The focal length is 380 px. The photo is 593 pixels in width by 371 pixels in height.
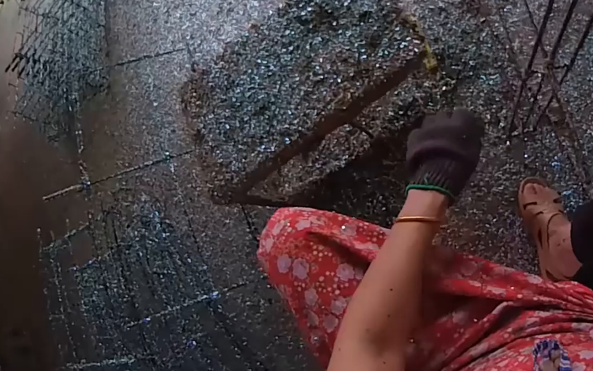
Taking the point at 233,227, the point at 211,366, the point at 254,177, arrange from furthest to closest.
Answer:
the point at 233,227 > the point at 211,366 > the point at 254,177

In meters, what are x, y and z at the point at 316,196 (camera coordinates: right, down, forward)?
(0.047, 0.025, 0.894)

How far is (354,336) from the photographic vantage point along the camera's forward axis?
0.33 metres

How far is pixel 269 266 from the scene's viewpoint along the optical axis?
1.595 ft

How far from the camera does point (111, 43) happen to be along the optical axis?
4.919ft

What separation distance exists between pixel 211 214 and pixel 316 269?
681 millimetres

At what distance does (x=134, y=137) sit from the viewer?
4.306 feet

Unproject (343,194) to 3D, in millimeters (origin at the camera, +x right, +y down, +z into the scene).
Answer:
(108, 20, 859)

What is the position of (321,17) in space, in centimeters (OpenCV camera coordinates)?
(3.9, -32.0, 67.3)

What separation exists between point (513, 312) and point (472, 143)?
21.7cm

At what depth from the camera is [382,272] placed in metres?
0.37

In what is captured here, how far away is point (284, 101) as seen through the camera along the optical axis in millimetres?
683

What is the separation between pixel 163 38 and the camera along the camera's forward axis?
1.31 m

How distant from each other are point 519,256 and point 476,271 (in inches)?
13.72

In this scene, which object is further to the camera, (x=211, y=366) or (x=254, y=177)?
(x=211, y=366)

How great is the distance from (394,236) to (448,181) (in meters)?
0.09

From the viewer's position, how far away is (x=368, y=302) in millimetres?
349

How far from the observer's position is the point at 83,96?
1478 millimetres

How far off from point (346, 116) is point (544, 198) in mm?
419

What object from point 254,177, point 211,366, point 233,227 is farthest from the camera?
point 233,227

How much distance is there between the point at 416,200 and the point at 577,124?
513 millimetres
